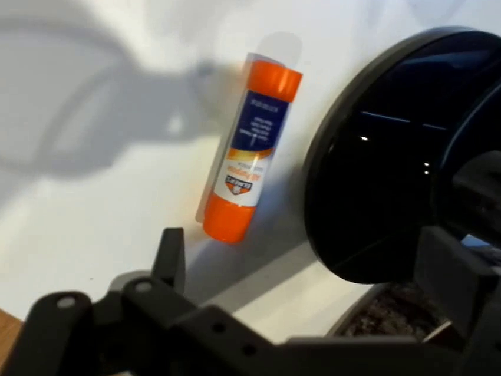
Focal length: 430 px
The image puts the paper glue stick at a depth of 0.24 metres.
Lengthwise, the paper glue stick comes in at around 0.10 metres.
